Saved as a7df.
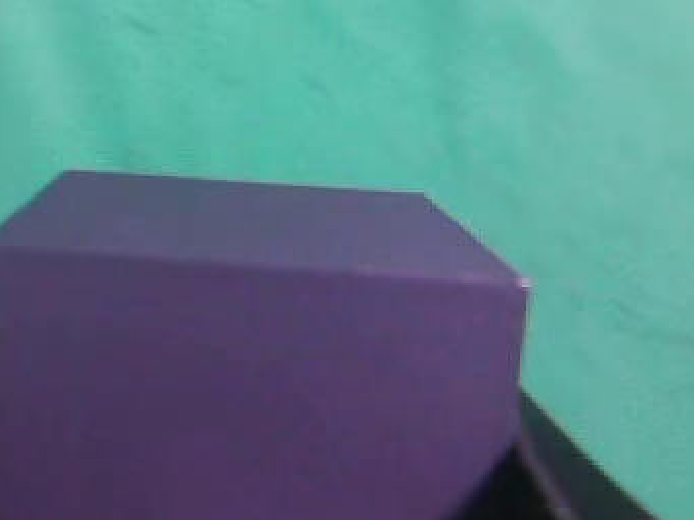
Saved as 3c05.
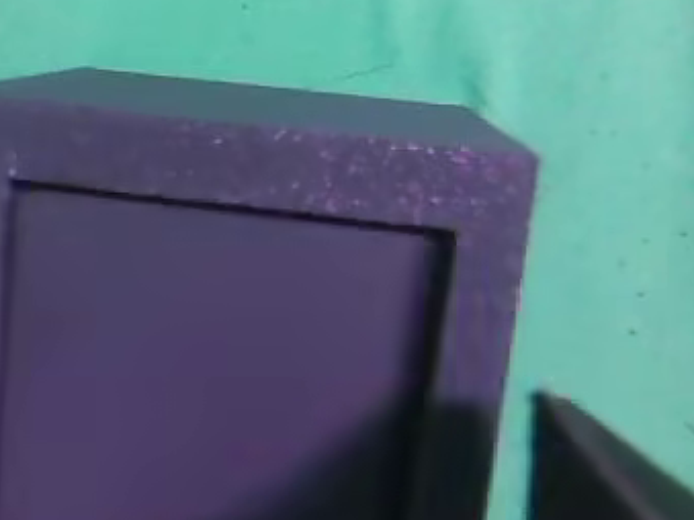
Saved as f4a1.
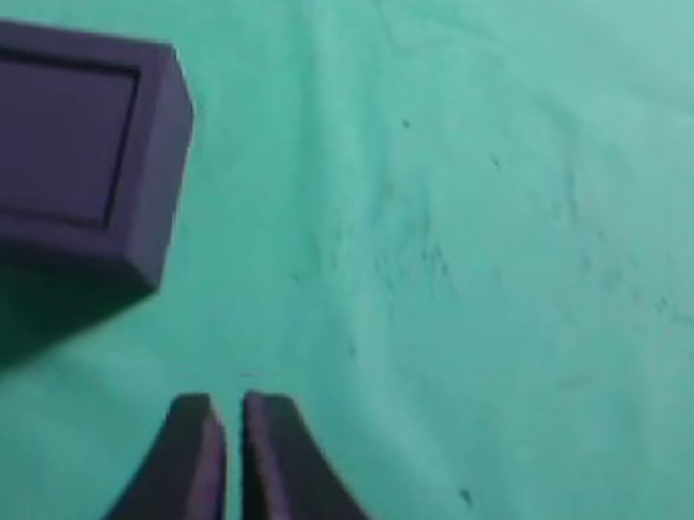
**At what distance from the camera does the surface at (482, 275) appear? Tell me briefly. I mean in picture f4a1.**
Depth: 42.4 centimetres.

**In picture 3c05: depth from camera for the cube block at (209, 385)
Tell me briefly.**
Its depth is about 14.6 centimetres.

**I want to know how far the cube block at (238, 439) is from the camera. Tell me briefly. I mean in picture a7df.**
The camera is 10.7 centimetres from the cube block at (238, 439).

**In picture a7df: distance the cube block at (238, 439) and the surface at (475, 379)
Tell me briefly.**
Around 2.5 centimetres, point to point.

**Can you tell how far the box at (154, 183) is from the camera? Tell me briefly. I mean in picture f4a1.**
Around 36.7 centimetres.

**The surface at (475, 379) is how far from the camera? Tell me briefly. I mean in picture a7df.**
Its depth is about 10.8 centimetres.

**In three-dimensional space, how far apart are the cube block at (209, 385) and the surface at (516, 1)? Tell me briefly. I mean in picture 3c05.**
Somewhere around 10.9 centimetres.

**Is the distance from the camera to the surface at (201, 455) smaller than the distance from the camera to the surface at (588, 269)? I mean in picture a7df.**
Yes

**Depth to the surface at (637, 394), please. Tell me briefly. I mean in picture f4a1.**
About 41.7 centimetres.

